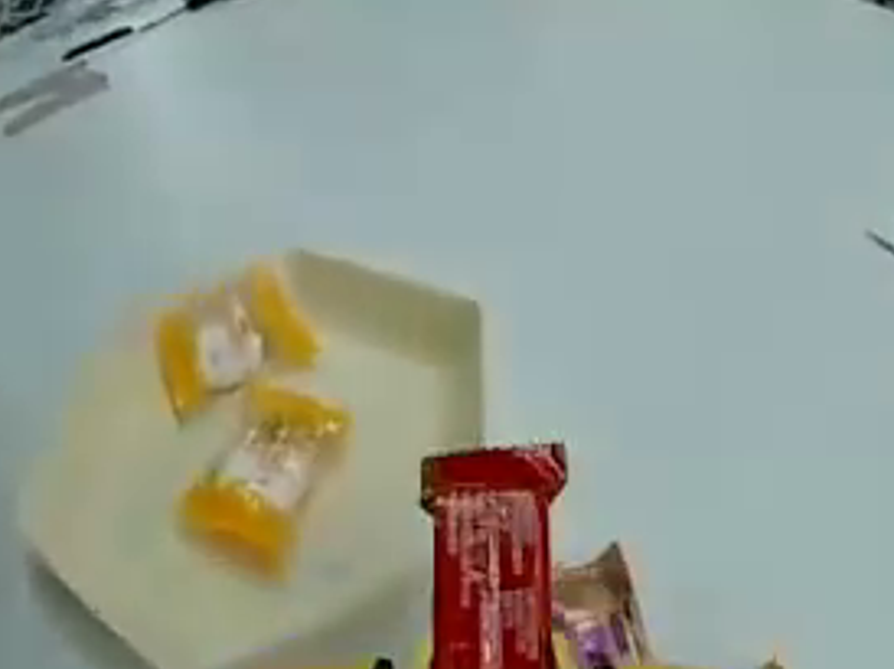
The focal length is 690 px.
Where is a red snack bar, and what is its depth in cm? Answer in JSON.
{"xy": [487, 497], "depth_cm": 15.5}
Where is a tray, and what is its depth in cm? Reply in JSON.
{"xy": [197, 615], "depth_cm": 22.8}
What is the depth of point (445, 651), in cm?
12.8
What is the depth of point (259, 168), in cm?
47.9
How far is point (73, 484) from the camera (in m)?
0.257
